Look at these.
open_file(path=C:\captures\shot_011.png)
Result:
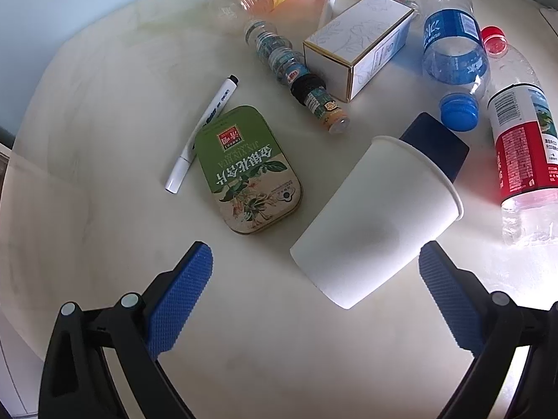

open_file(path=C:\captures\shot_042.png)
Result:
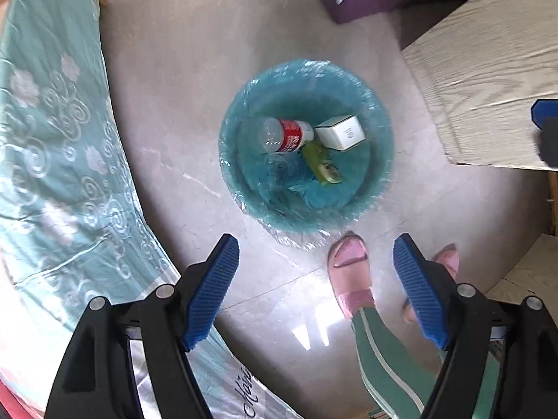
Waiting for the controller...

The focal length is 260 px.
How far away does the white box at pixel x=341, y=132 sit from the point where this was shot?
About 40.9 centimeters from the camera.
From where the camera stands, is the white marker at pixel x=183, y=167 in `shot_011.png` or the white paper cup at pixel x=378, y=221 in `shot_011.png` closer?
The white paper cup, by the look of it.
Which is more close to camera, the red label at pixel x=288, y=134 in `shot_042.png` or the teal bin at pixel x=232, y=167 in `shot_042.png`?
The teal bin is nearer the lens.
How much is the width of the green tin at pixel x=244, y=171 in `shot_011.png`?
Just about 5.9 centimeters.
